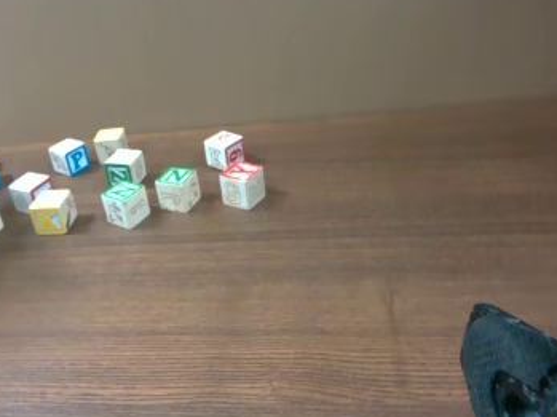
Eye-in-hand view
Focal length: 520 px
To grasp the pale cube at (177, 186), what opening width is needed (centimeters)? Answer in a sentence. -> The physical width of the pale cube at (177, 186) comes out to 4.0 cm.
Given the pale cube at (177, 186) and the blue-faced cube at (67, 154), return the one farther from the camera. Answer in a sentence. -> Between the pale cube at (177, 186) and the blue-faced cube at (67, 154), the object deeper in the scene is the blue-faced cube.
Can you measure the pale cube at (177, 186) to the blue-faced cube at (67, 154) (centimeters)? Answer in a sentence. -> The estimated distance from the blue-faced cube at (67, 154) to the pale cube at (177, 186) is 16.2 cm.
